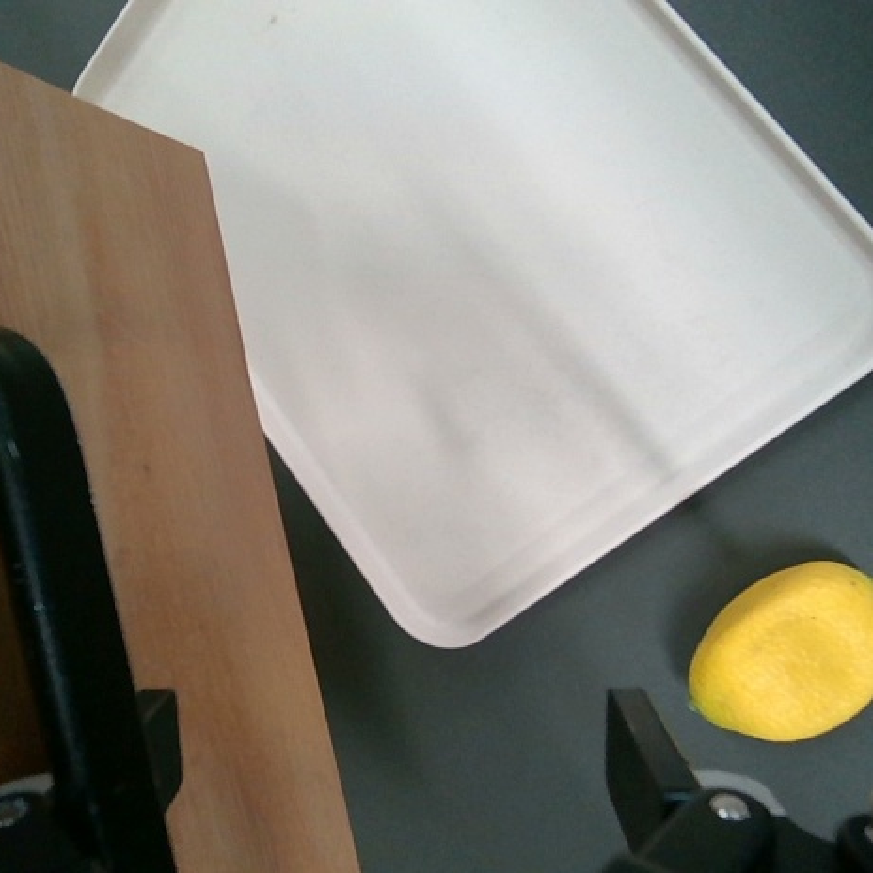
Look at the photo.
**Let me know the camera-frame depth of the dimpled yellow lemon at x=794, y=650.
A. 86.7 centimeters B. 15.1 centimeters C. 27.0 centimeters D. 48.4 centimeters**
C. 27.0 centimeters

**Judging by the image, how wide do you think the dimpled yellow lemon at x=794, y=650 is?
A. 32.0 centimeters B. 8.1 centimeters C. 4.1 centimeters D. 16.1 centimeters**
B. 8.1 centimeters

